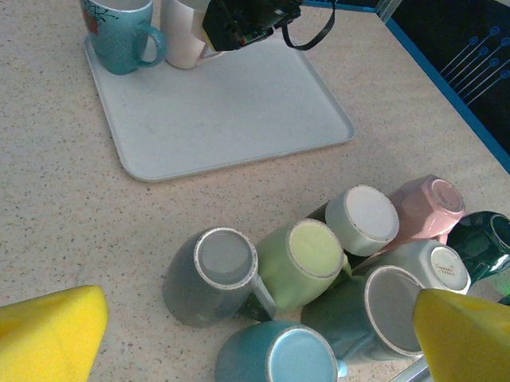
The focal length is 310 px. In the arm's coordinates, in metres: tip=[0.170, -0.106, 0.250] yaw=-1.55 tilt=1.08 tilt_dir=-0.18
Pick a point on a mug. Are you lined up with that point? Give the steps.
Mug: pixel (119, 27)
Going straight down, the gripper lands at: (170, 359)
Error right in the image: about -0.119 m
Error up in the image: about 0.331 m
Image right, in the arm's axes = (cos(yaw), sin(yaw)) = (cos(-1.55), sin(-1.55)) = (0.021, -1.000)
Image up, in the arm's axes = (-sin(yaw), cos(yaw)) = (1.000, 0.021)
Move = error right * image right + error up * image up = -0.119 * (0.021, -1.000) + 0.331 * (1.000, 0.021) = (0.329, 0.126) m
Target = tip + move = (0.170, -0.106) + (0.329, 0.126) = (0.499, 0.020) m
Length of the move = sqrt(0.329^2 + 0.126^2) = 0.352 m
Lined up (within 0.02 m)? 0.352 >= 0.02, so no
